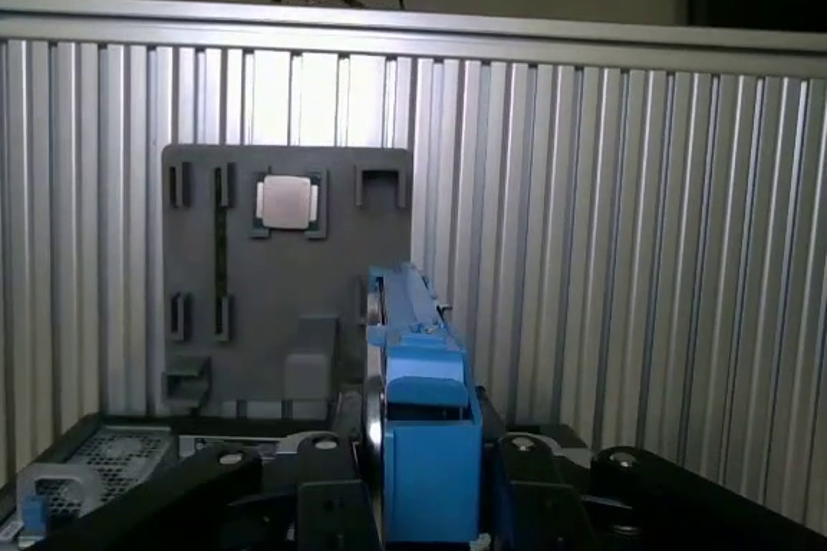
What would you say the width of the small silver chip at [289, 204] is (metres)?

0.050 metres.

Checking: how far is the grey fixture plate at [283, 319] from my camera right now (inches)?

19.0 inches.

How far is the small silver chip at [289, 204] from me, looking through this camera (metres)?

0.458 metres.

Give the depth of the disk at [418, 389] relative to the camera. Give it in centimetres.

12.8 centimetres.

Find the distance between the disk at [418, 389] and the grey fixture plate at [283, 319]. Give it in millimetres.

365 millimetres.

